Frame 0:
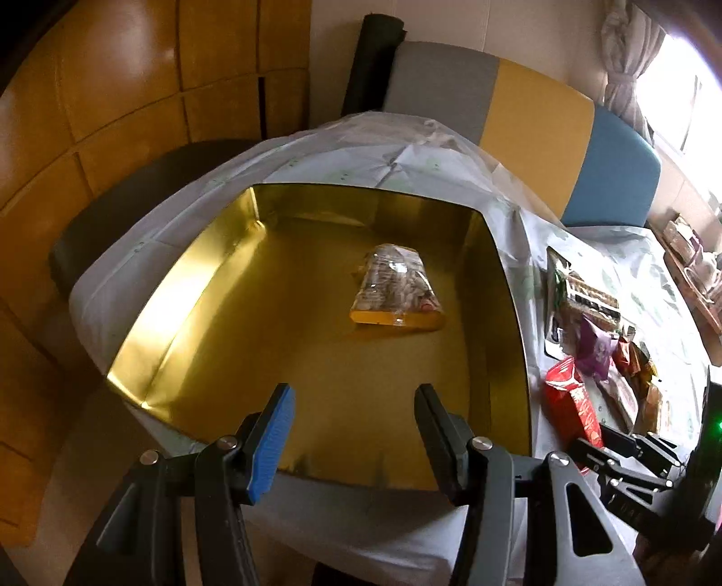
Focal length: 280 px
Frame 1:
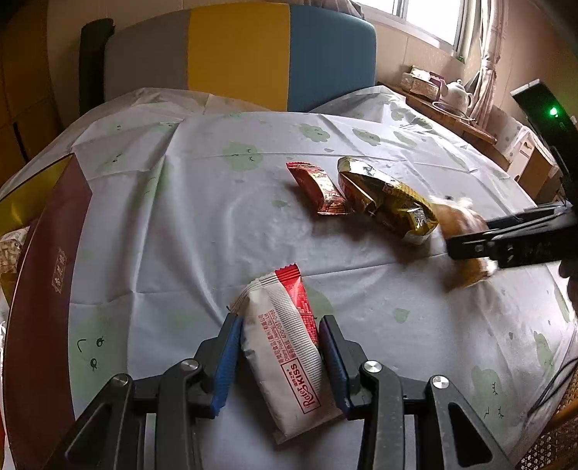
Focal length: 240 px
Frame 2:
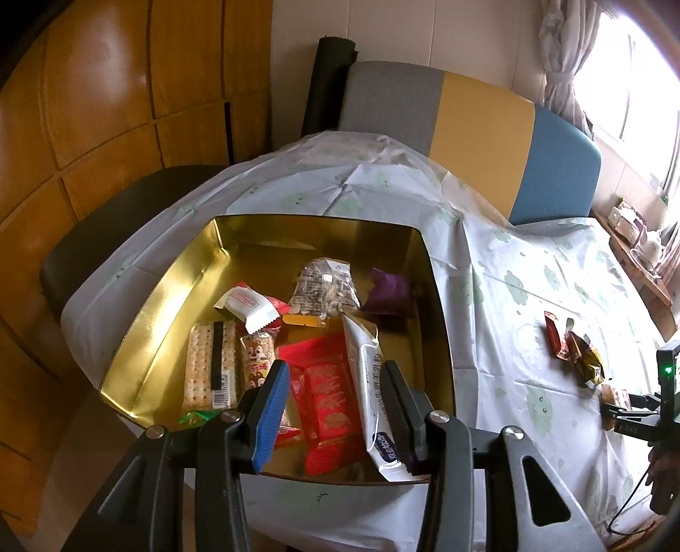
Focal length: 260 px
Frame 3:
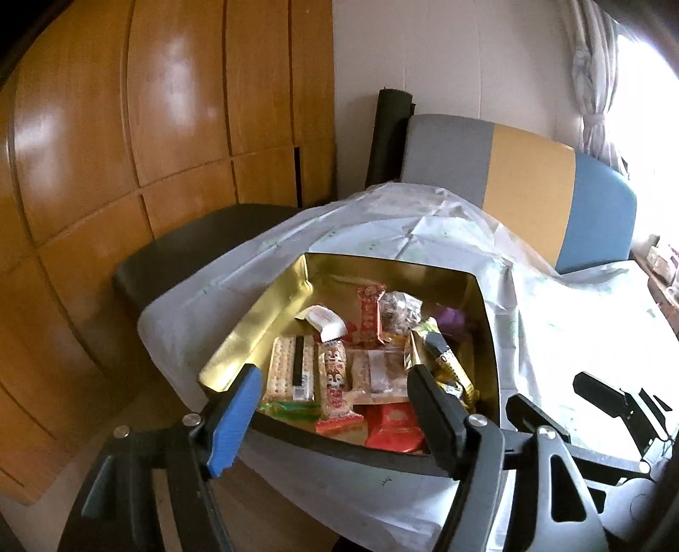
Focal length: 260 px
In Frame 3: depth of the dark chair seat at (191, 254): 0.558m
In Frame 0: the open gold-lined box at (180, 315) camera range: 0.218m
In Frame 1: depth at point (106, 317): 0.109m
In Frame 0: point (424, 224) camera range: 0.298m
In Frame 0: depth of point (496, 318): 0.211m
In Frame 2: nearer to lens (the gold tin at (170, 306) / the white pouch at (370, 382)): the white pouch
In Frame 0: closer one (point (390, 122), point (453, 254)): point (453, 254)
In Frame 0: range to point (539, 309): 0.256m
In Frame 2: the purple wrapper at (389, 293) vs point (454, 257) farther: point (454, 257)
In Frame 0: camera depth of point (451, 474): 0.066m
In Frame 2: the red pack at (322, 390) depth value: 0.198m
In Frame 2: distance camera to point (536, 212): 0.759m
